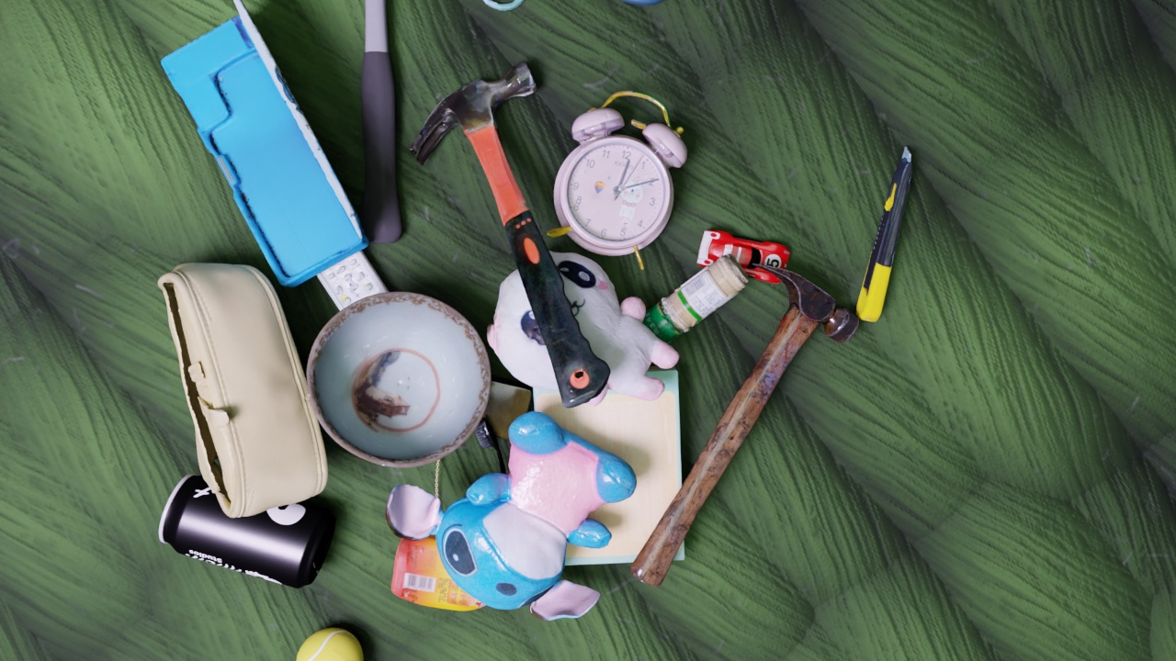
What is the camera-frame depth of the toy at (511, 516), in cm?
77.6
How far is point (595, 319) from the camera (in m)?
0.735
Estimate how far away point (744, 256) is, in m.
0.814
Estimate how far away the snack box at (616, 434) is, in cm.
83.9
